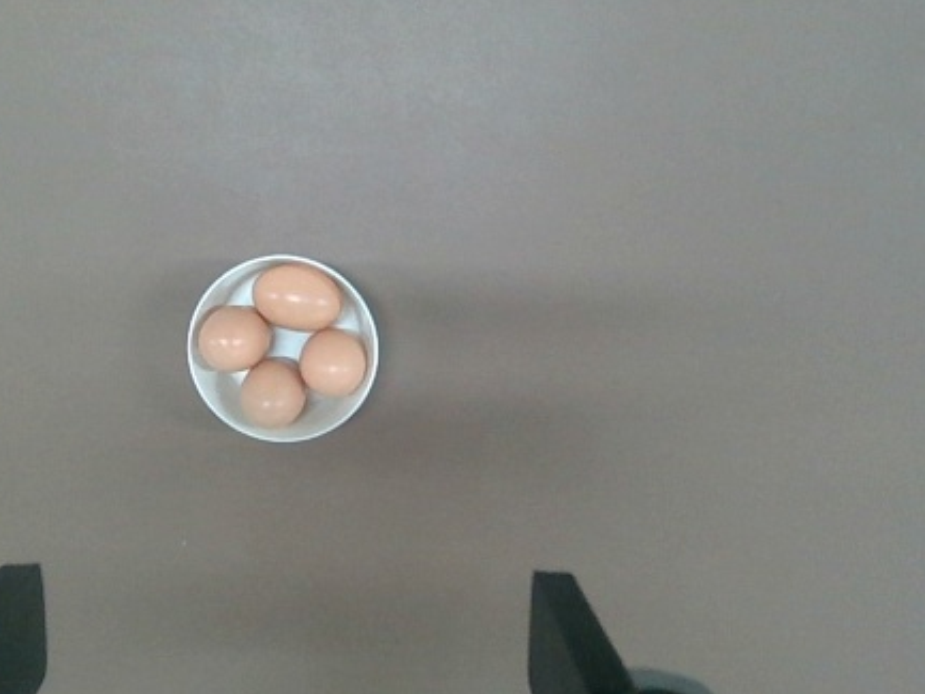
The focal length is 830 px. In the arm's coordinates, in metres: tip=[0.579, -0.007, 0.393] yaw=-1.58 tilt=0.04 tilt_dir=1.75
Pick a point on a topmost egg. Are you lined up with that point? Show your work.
Topmost egg: pixel (298, 297)
Spot straight below the gripper: (349, 309)
Gap right in the image ≈ -0.030 m
Gap up in the image ≈ 0.012 m
Image right, in the arm's axes = (cos(yaw), sin(yaw)) = (cos(-1.58), sin(-1.58)) = (-0.009, -1.000)
Image up, in the arm's axes = (-sin(yaw), cos(yaw)) = (1.000, -0.009)
Move = gap right × image right + gap up × image up = -0.030 × (-0.009, -1.000) + 0.012 × (1.000, -0.009) = (0.012, 0.030) m
Target = tip + move = (0.579, -0.007) + (0.012, 0.030) = (0.591, 0.023) m
Length of the move = √(0.012² + 0.030²) = 0.032 m
Lined up (within 0.02 m)? 0.032 ≥ 0.02, so no
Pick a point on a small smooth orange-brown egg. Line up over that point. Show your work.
Small smooth orange-brown egg: pixel (332, 355)
Spot straight below the gripper: (349, 309)
Gap right in the image ≈ -0.010 m
Gap up in the image ≈ -0.025 m
Image right, in the arm's axes = (cos(yaw), sin(yaw)) = (cos(-1.58), sin(-1.58)) = (-0.009, -1.000)
Image up, in the arm's axes = (-sin(yaw), cos(yaw)) = (1.000, -0.009)
Move = gap right × image right + gap up × image up = -0.010 × (-0.009, -1.000) + (-0.025) × (1.000, -0.009) = (-0.025, 0.010) m
Target = tip + move = (0.579, -0.007) + (-0.025, 0.010) = (0.554, 0.003) m
Length of the move = √((-0.025)² + 0.010²) = 0.027 m
Lined up before the move (within 0.02 m)? 0.027 ≥ 0.02, so no
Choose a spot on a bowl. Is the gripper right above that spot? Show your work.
Bowl: pixel (327, 413)
Spot straight below the gripper: (349, 309)
Gap right in the image ≈ -0.014 m
Gap up in the image ≈ -0.064 m
Image right, in the arm's axes = (cos(yaw), sin(yaw)) = (cos(-1.58), sin(-1.58)) = (-0.009, -1.000)
Image up, in the arm's axes = (-sin(yaw), cos(yaw)) = (1.000, -0.009)
Move = gap right × image right + gap up × image up = -0.014 × (-0.009, -1.000) + (-0.064) × (1.000, -0.009) = (-0.064, 0.015) m
Target = tip + move = (0.579, -0.007) + (-0.064, 0.015) = (0.515, 0.008) m
Length of the move = √((-0.064)² + 0.015²) = 0.066 m
Lined up (within 0.02 m)? 0.066 ≥ 0.02, so no
